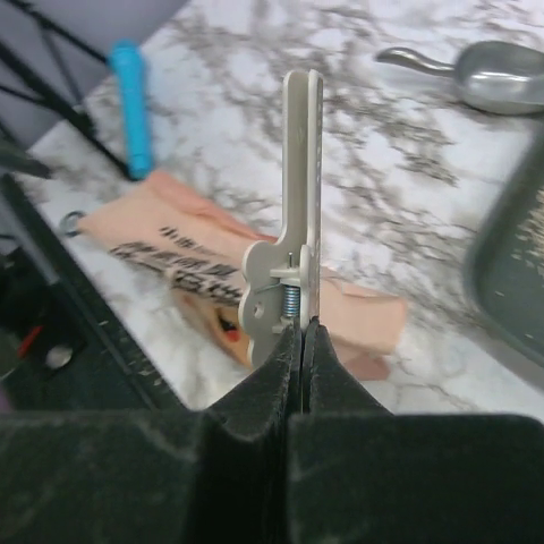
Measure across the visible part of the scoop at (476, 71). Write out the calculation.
Physical size ≈ 7.4 cm
Edges: (468, 104), (484, 41)
Apparent size = √((484 − 468)² + (104 − 41)²) = 65 px
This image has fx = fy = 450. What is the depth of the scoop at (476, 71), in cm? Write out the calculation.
Distance from the camera = focal length × physical size ÷ apparent size = 450 × 7.4 ÷ 65 = 51.2 cm
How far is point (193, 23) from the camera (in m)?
0.70
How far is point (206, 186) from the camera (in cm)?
57.6
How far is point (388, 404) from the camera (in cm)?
42.9
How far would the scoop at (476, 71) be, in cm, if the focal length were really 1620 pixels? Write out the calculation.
Distance from the camera = focal length × physical size ÷ apparent size = 1620 × 7.4 ÷ 65 = 184.4 cm
